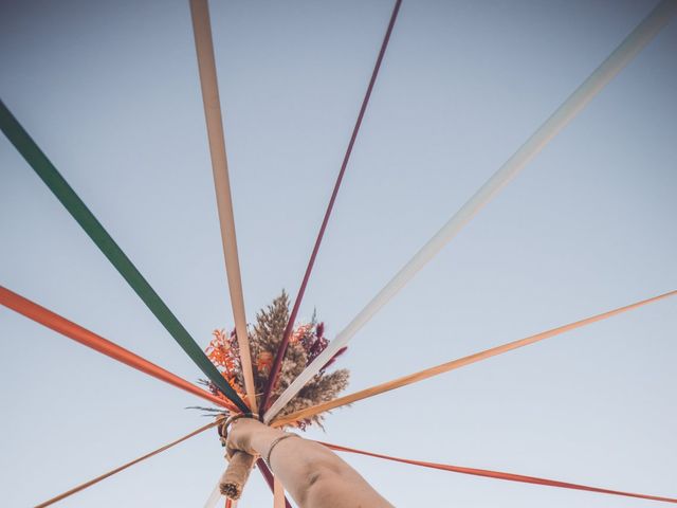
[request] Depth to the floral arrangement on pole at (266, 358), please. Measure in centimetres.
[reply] 80.3 centimetres
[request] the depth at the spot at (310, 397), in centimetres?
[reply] 81.7 centimetres
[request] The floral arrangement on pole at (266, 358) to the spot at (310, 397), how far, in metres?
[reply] 0.131 metres
